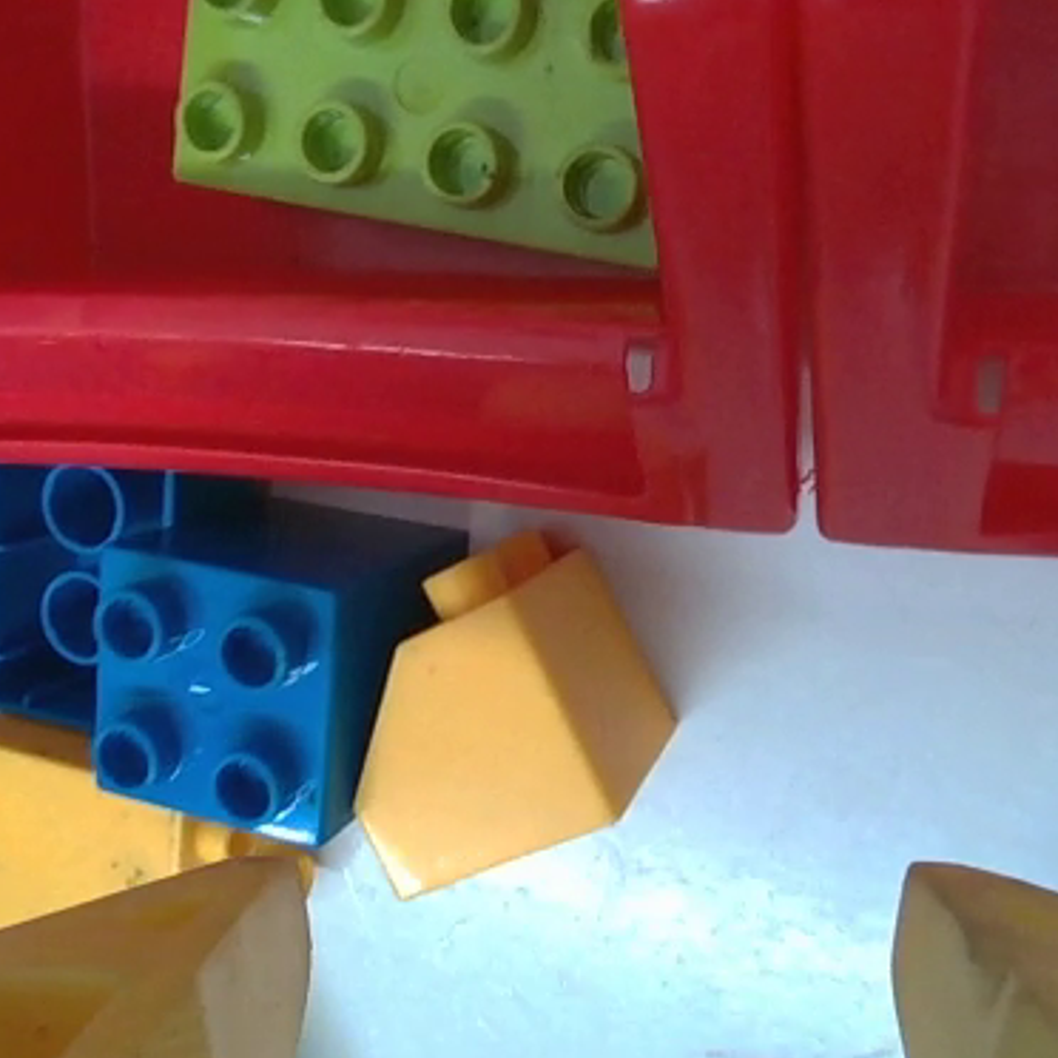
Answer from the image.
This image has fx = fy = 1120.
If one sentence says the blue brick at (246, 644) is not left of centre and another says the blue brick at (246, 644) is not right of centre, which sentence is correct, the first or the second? The second
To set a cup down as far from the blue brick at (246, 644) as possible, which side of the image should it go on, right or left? Right
